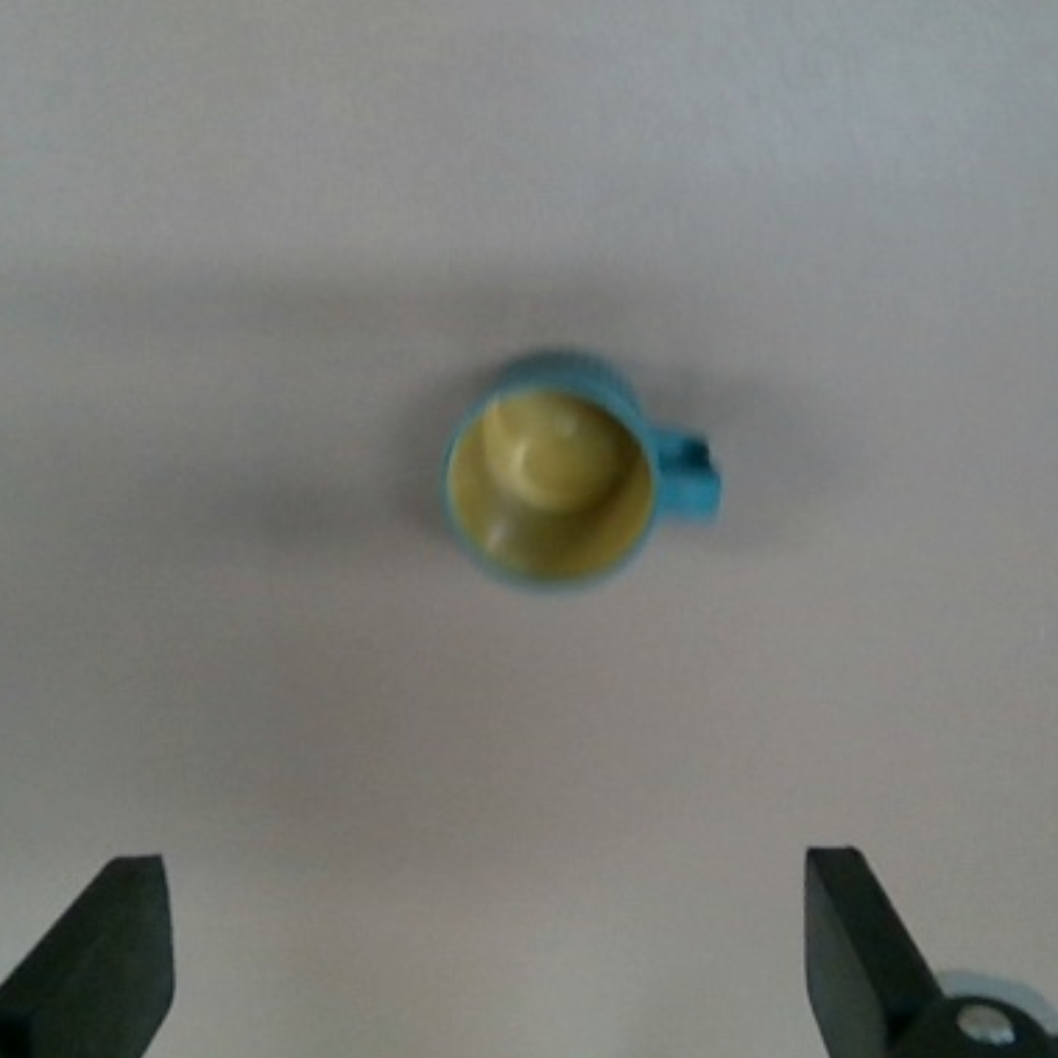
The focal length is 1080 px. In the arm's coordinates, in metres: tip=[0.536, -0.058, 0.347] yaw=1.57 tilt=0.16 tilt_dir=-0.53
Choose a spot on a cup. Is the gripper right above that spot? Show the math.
Cup: at (562, 478)
Spot straight below the gripper: (587, 423)
Offset right in the picture ≈ -0.011 m
Offset up in the picture ≈ -0.026 m
Picture right, in the arm's axes = (cos(yaw), sin(yaw)) = (cos(1.57), sin(1.57)) = (0.001, 1.000)
Picture up, in the arm's axes = (-sin(yaw), cos(yaw)) = (-1.000, 0.001)
Move = offset right * picture right + offset up * picture up = -0.011 * (0.001, 1.000) + (-0.026) * (-1.000, 0.001) = (0.026, -0.011) m
New position = tip + move = (0.536, -0.058) + (0.026, -0.011) = (0.562, -0.069) m
Distance to move = sqrt(0.026^2 + (-0.011)^2) = 0.028 m
Lined up (within 0.02 m)? 0.028 >= 0.02, so no
